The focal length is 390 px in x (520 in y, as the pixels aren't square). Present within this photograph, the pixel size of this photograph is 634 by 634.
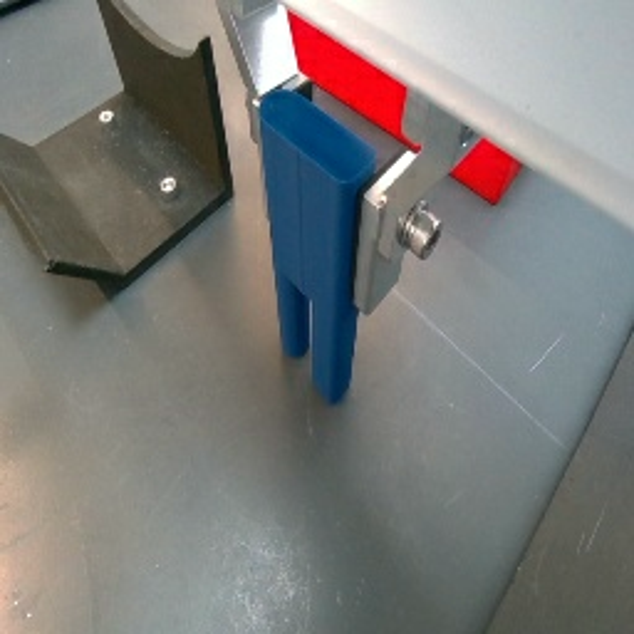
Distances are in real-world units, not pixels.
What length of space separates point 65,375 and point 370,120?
22.6cm

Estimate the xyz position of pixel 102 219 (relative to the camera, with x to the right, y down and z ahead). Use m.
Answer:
(-0.122, -0.043, 0.227)

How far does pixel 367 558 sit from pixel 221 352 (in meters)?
0.099

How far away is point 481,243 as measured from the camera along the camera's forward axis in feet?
0.747

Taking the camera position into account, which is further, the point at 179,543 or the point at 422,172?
the point at 179,543

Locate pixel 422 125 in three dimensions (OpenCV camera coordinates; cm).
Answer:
(2.9, -3.7, 9.9)

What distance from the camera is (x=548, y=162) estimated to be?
6.5 cm

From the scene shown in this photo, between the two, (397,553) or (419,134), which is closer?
(419,134)

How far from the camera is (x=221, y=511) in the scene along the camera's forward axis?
0.536ft

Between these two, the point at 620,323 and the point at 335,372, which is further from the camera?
the point at 620,323

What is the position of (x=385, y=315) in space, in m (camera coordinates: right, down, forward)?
(0.040, 0.000, 0.206)

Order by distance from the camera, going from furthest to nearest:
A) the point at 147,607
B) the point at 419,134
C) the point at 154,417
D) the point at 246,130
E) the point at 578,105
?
the point at 246,130
the point at 154,417
the point at 147,607
the point at 419,134
the point at 578,105

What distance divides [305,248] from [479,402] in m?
0.108

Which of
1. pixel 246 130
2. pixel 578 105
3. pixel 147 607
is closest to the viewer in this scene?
pixel 578 105

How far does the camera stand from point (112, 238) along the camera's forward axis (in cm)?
22.0

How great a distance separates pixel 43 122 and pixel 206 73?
0.549ft

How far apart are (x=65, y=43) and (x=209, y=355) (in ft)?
0.914

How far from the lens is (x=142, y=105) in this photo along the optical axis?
0.272 metres

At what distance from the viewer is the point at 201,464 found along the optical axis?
0.172 metres

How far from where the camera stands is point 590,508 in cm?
14.5

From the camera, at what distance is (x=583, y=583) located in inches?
5.10

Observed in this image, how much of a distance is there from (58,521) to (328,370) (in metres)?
0.124

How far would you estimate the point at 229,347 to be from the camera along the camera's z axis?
19.7 cm
